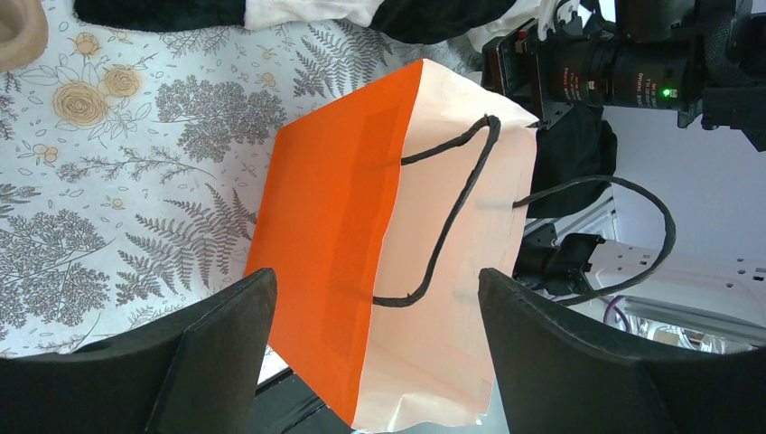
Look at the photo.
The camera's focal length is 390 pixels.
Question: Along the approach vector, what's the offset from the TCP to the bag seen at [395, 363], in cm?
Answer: 3.0

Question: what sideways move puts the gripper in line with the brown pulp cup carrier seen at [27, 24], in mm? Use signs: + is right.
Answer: -258

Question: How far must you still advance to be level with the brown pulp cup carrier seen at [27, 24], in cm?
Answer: 20.7

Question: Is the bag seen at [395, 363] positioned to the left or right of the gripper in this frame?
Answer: right

